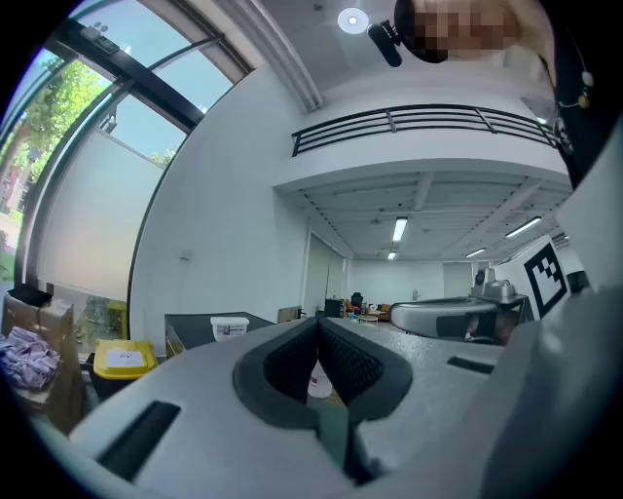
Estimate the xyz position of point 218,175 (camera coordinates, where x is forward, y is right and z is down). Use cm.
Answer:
(118.5, -91.1, -67.5)

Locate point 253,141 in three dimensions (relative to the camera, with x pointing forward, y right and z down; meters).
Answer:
(1.520, -0.744, -1.295)

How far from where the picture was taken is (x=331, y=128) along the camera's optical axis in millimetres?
1949

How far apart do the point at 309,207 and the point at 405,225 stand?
1780 millimetres

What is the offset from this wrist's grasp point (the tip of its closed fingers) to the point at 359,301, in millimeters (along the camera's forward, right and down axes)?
(4906, 1661, 1960)

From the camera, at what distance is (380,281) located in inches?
192.28

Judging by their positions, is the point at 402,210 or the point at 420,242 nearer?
the point at 402,210

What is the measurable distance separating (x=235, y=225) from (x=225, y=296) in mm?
721

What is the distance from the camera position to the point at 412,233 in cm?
323.6

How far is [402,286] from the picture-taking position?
4563mm

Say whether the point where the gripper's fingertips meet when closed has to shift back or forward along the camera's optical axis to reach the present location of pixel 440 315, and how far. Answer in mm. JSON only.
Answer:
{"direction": "back", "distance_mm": 20}

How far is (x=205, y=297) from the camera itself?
108.8 centimetres

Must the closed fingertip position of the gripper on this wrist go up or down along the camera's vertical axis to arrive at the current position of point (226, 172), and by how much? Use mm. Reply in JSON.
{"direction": "up", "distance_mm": 798}

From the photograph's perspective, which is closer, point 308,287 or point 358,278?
point 308,287

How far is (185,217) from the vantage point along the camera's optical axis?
94.7 cm

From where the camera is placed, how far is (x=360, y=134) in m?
1.684

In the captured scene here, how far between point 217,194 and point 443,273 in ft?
21.027

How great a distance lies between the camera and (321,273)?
12.235 ft

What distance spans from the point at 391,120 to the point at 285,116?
68.82 inches

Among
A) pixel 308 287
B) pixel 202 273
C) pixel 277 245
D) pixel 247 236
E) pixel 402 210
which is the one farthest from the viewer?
pixel 308 287

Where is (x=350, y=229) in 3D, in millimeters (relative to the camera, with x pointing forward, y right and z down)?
(3627, 940, -424)

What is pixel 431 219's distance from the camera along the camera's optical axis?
2.538 meters

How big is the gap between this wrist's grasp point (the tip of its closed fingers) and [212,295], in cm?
144.9

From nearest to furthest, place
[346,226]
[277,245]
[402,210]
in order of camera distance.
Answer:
[277,245]
[402,210]
[346,226]

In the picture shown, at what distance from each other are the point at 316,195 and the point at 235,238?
1.573 metres

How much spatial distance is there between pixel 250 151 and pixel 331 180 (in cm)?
104.0

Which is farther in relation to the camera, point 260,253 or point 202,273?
point 260,253
